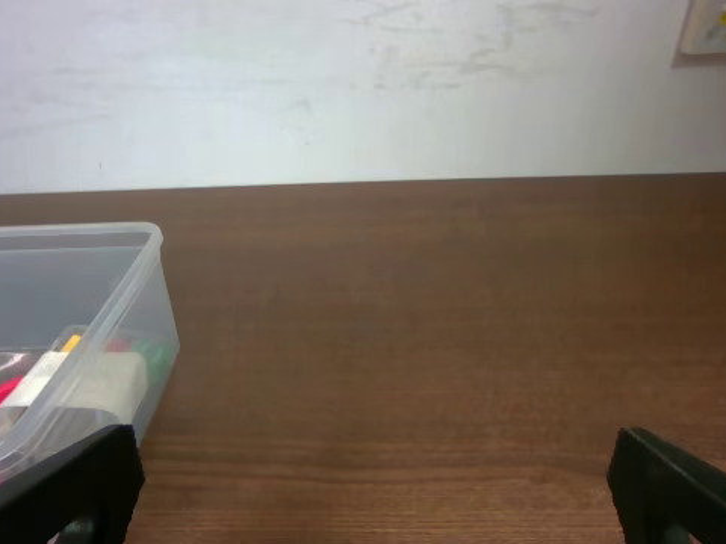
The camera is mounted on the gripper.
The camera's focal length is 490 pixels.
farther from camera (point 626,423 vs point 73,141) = point 73,141
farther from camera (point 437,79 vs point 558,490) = point 437,79
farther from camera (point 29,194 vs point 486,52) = point 29,194
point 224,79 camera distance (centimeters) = 56
